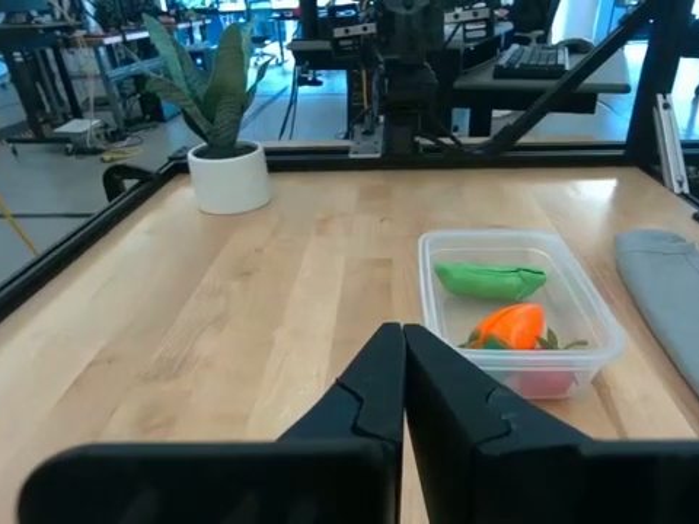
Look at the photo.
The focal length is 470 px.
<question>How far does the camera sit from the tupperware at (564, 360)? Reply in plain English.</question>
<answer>The tupperware at (564, 360) has a depth from the camera of 273 mm.</answer>
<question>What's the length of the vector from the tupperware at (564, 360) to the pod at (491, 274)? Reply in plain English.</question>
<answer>The distance from the tupperware at (564, 360) to the pod at (491, 274) is 136 mm.</answer>
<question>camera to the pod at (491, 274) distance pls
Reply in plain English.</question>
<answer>Looking through the camera, the pod at (491, 274) is about 401 mm away.</answer>
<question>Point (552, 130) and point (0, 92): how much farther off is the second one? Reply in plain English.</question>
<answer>Measured from the camera, point (0, 92) sits behind point (552, 130) by 4377 mm.</answer>
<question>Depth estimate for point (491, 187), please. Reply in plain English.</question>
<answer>Relative to the camera, point (491, 187) sits at a depth of 646 mm.</answer>
